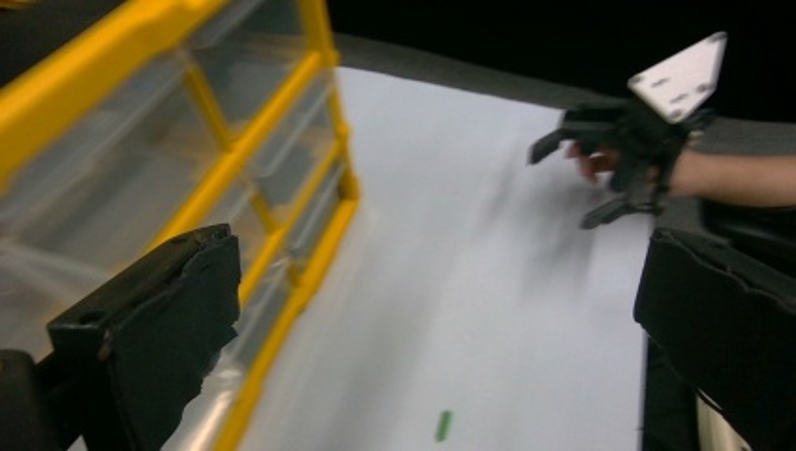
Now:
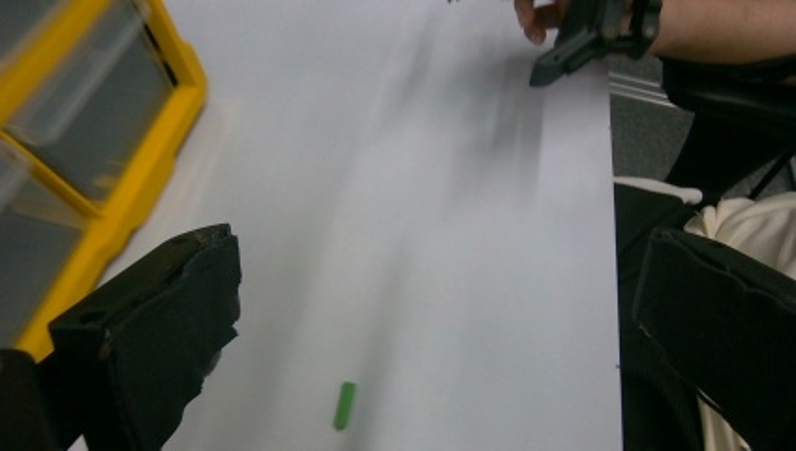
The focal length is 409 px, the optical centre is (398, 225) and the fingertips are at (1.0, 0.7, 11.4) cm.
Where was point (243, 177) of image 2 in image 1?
[380, 265]
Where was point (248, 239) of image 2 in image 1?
[382, 308]
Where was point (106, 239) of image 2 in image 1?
[301, 300]
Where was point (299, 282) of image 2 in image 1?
[415, 340]
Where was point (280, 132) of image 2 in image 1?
[405, 234]
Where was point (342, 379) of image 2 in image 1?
[443, 408]
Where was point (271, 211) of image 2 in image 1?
[398, 290]
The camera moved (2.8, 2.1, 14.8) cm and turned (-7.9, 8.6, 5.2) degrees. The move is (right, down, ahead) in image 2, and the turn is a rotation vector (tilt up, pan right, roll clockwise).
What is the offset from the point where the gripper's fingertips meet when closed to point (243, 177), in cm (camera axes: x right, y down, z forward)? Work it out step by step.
Same point in image 1: (380, 265)
Lens distortion: small
Without the rotation = (380, 265) rotated by (7.9, -8.6, -5.2) degrees = (319, 213)
Shift in x = 319 - 243 = 76 px
Pixels from centre = 319 - 398 = -79 px
Depth = (focal length × move right - pixels from centre × move ahead) / shift = (409 × 2.8 - (-79) × 14.8) / 76 = (1145.2 - (-1169.2)) / 76 = 2314.4 / 76 = 30.5 cm
Right of the camera = (x - centre x) × depth / focal length = (243 - 398) × 30.5 / 409 = -11.6 cm
Down from the camera = (y - centre y) × depth / focal length = (177 - 225) × 30.5 / 409 = -3.6 cm
From the fingertips = (right, down, depth) - fingertips = (-11.6, -3.6, 30.5) - (1.0, 0.7, 11.4) = (-12.6, -4.3, 19.1) cm
Would the fingertips close on that exact spot? no
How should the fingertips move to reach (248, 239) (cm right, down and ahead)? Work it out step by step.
Same point in image 1: (382, 308)
Lens distortion: small
Without the rotation = (382, 308) rotated by (7.9, -8.6, -5.2) degrees = (326, 255)
Shift in x = 326 - 248 = 78 px
Pixels from centre = 326 - 398 = -72 px
Depth = (focal length × move right - pixels from centre × move ahead) / shift = (409 × 2.8 - (-72) × 14.8) / 78 = (1145.2 - (-1065.6)) / 78 = 2210.8 / 78 = 28.3 cm
Right of the camera = (x - centre x) × depth / focal length = (248 - 398) × 28.3 / 409 = -10.4 cm
Down from the camera = (y - centre y) × depth / focal length = (239 - 225) × 28.3 / 409 = 1.0 cm
From the fingertips = (right, down, depth) - fingertips = (-10.4, 1.0, 28.3) - (1.0, 0.7, 11.4) = (-11.4, 0.3, 16.9) cm
Would the fingertips close on that exact spot? no
